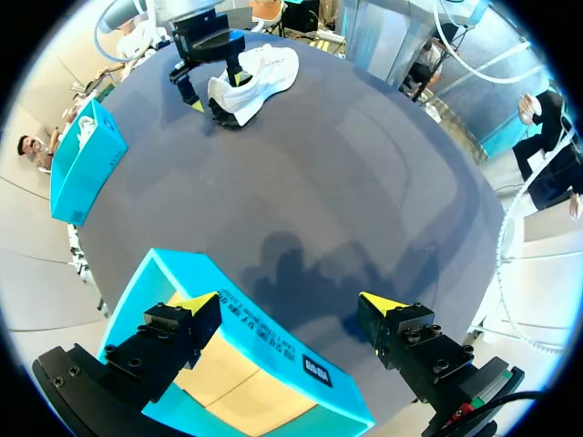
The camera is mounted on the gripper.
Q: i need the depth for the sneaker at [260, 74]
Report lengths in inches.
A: Its depth is about 12.0 inches.
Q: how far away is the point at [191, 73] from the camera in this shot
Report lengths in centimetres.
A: That's 42.6 centimetres.
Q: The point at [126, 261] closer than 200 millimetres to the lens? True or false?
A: False.
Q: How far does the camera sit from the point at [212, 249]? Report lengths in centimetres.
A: I'd estimate 31.8 centimetres.
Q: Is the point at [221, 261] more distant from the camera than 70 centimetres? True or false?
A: False.
